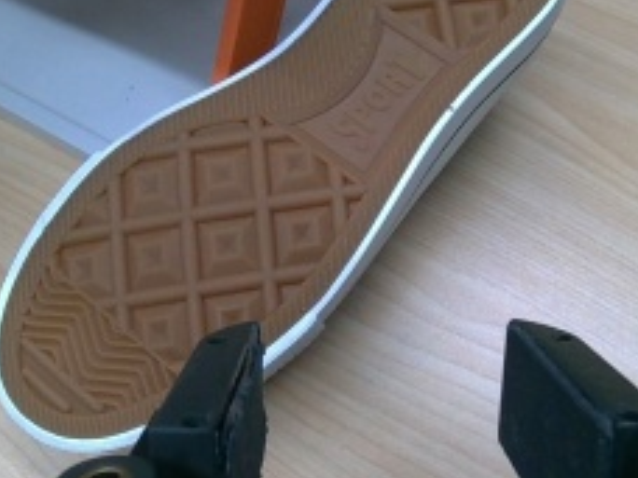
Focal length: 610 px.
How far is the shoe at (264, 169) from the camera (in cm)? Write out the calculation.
Actual size ≈ 8.1 cm
Edges: (209, 90), (348, 290)
Size in pixels = √((348 - 209)² + (290 - 90)²) = 244 px
Distance from the camera = focal length · actual size / size in pixels = 610 · 8.1 / 244 = 20.2 cm
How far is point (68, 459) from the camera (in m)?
0.219
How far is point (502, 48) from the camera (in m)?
0.201
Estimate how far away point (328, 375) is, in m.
0.227
